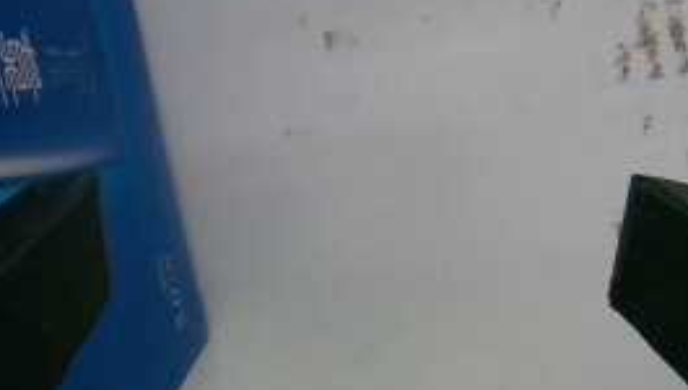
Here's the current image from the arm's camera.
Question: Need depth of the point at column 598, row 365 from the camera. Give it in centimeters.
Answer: That's 26.1 cm.

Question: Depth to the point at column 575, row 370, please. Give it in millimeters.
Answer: Maybe 261 mm.

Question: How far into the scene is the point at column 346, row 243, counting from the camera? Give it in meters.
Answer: 0.249 m, roughly.

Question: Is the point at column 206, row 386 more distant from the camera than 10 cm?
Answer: Yes

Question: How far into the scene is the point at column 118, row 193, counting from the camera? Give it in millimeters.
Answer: Estimated at 185 mm.

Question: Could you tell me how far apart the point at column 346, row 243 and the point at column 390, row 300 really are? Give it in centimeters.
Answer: Roughly 3.3 cm in a straight line.

